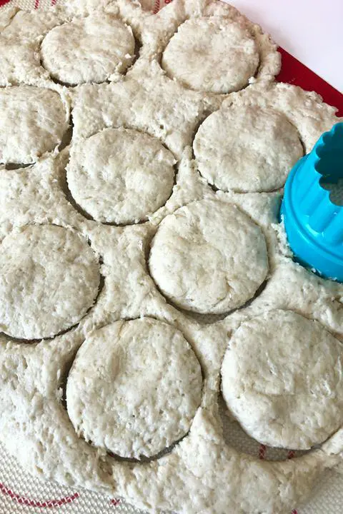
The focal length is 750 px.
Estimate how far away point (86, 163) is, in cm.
38.4
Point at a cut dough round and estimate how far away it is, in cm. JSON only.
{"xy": [133, 387], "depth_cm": 33.7}
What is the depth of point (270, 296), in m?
0.362
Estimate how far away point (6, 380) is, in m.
0.343
